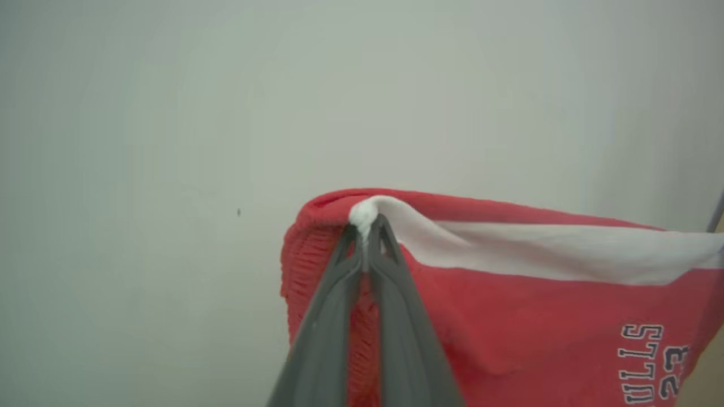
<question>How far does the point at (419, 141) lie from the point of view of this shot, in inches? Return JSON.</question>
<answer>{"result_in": 15.6}</answer>
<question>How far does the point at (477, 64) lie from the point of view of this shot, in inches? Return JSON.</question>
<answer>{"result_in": 15.2}</answer>
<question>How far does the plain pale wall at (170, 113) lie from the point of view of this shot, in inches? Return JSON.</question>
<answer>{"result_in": 10.9}</answer>
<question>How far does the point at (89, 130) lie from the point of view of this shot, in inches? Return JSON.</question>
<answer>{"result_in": 10.1}</answer>
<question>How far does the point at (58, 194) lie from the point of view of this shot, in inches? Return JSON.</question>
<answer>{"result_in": 10.2}</answer>
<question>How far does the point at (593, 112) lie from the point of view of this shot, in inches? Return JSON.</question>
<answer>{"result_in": 19.9}</answer>
